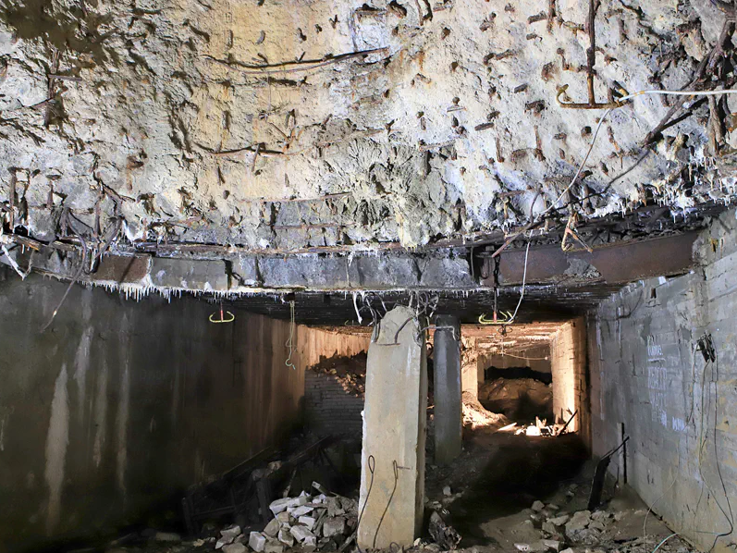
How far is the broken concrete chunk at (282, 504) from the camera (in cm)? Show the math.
Opposite edges: (269, 509), (298, 498)
True span ~ 38.8 cm
Apparent span = sqrt((298 - 269)**2 + (509 - 498)**2) = 31 px
Focal length ~ 530 px
Distance = focal length * true span / apparent span = 530 * 38.8 / 31 = 663.4 cm
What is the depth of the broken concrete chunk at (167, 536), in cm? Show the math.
Opposite edges: (154, 536), (180, 537)
True span ~ 31.4 cm
Apparent span = sqrt((180 - 154)**2 + (537 - 536)**2) = 26 px
Distance = focal length * true span / apparent span = 530 * 31.4 / 26 = 640.1 cm
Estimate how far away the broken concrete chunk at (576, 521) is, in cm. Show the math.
Opposite edges: (566, 533), (589, 510)
True span ~ 39.5 cm
Apparent span = sqrt((589 - 566)**2 + (533 - 510)**2) = 33 px
Distance = focal length * true span / apparent span = 530 * 39.5 / 33 = 634.4 cm
